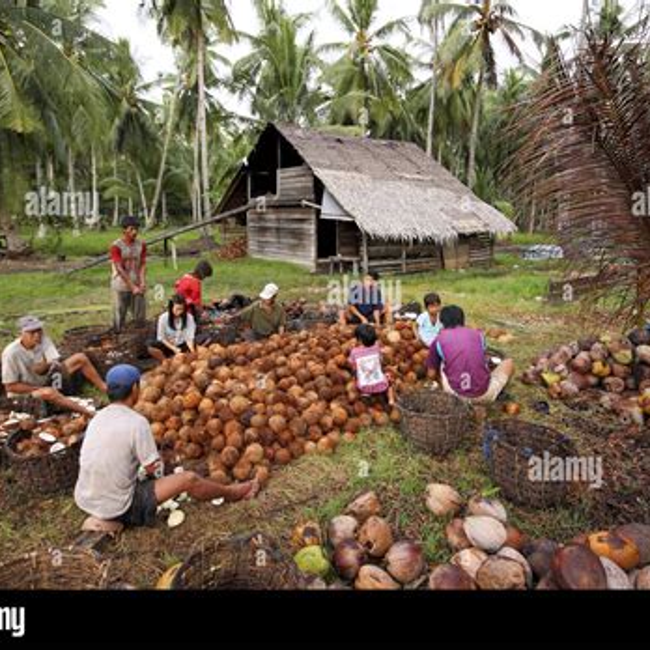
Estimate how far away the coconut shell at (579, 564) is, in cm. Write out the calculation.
Endpoints: (551, 568), (604, 568)
Physical span ≈ 24.8 cm
Span in pixels = 604 - 551 = 53 px
Focal length ≈ 500 px
Depth = focal length * physical span / span in pixels = 500 * 24.8 / 53 = 234.0 cm
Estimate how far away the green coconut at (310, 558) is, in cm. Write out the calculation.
Endpoints: (294, 560), (329, 560)
Physical span ≈ 19.3 cm
Span in pixels = 329 - 294 = 35 px
Depth = focal length * physical span / span in pixels = 500 * 19.3 / 35 = 275.7 cm
